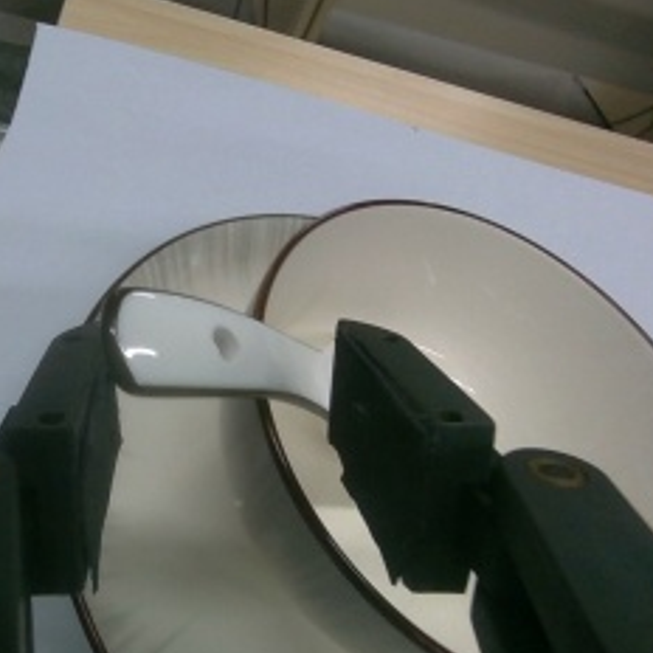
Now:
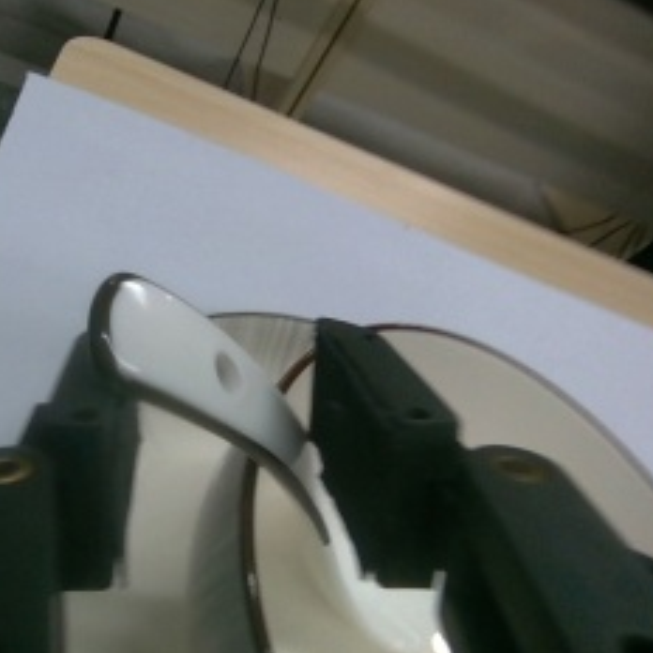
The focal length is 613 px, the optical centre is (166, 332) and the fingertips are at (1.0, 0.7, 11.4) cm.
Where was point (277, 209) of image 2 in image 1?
[287, 126]
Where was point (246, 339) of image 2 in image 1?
[260, 241]
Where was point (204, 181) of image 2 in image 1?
[214, 108]
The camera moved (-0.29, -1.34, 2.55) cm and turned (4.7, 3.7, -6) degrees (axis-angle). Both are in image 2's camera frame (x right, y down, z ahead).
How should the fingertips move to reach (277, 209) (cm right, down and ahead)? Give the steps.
In image 1: (287, 126)
Lens distortion: small
Without the rotation = (287, 126) rotated by (-4.7, -3.7, 6) degrees = (262, 194)
Shift in x = 262 − 277 = -15 px
Pixels from centre = 262 − 166 = 96 px
Depth = (focal length × move right − pixels from centre × move ahead) / shift = (613 × (-0.29) − 96 × 2.55) / (-15) = (-177.77 − 244.8) / (-15) = -422.57 / (-15) = 28.2 cm
Right of the camera = (x − centre x) × depth / focal length = (277 − 166) × 28.2 / 613 = 5.1 cm
Down from the camera = (y − centre y) × depth / focal length = (209 − 332) × 28.2 / 613 = -5.7 cm
Offset = (right, down, depth) − fingertips = (5.1, -5.7, 28.2) − (1.0, 0.7, 11.4) = (4.1, -6.4, 16.8) cm
Between the fingers? no
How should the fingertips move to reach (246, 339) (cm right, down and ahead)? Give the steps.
In image 1: (260, 241)
Lens distortion: small
Without the rotation = (260, 241) rotated by (-4.7, -3.7, 6) degrees = (225, 300)
Shift in y = 300 − 339 = -39 px
Pixels from centre = 300 − 332 = -32 px
Depth = (focal length × move down − pixels from centre × move ahead) / shift = (613 × (-1.34) − (-32) × 2.55) / (-39) = (-821.42 − (-81.6)) / (-39) = -739.82 / (-39) = 19.0 cm
Right of the camera = (x − centre x) × depth / focal length = (246 − 166) × 19.0 / 613 = 2.5 cm
Down from the camera = (y − centre y) × depth / focal length = (339 − 332) × 19.0 / 613 = 0.2 cm
Offset = (right, down, depth) − fingertips = (2.5, 0.2, 19.0) − (1.0, 0.7, 11.4) = (1.5, -0.5, 7.6) cm
Between the fingers? no
